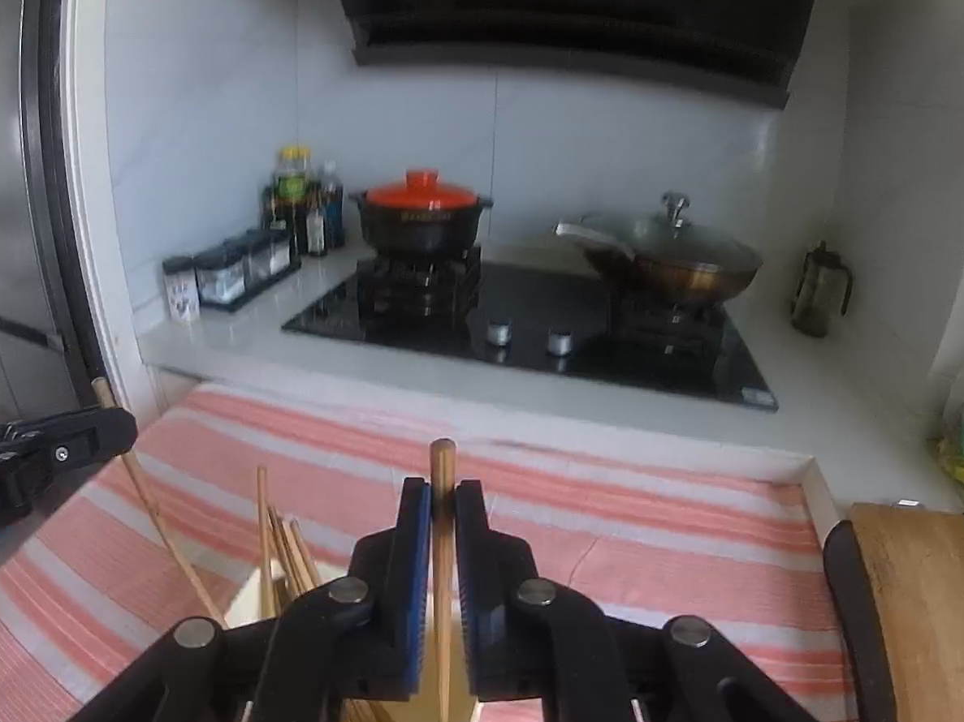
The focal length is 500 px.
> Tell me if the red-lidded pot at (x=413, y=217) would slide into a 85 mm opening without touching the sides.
No
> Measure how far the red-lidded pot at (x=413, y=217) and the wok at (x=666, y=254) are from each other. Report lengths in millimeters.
It comes to 385 mm.
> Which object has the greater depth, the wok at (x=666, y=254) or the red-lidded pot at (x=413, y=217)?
The red-lidded pot is further away.
